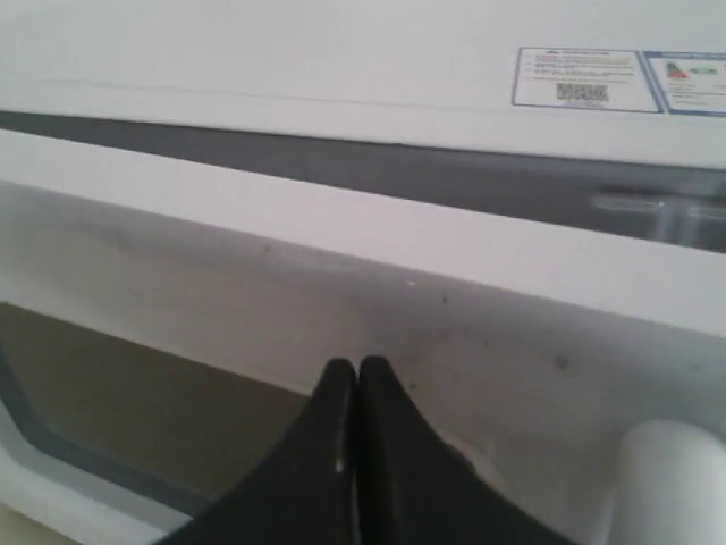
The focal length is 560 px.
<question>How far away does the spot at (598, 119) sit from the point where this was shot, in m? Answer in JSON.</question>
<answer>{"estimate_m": 0.173}</answer>
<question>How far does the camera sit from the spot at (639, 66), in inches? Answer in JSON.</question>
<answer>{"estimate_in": 8.3}</answer>
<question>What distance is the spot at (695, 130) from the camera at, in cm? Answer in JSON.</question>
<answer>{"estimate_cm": 16.4}</answer>
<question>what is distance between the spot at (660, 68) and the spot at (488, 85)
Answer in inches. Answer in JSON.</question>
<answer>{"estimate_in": 2.6}</answer>
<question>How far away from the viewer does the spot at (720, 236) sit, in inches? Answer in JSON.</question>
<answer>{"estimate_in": 6.0}</answer>
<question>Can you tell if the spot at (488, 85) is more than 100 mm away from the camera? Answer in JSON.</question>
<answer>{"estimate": true}</answer>
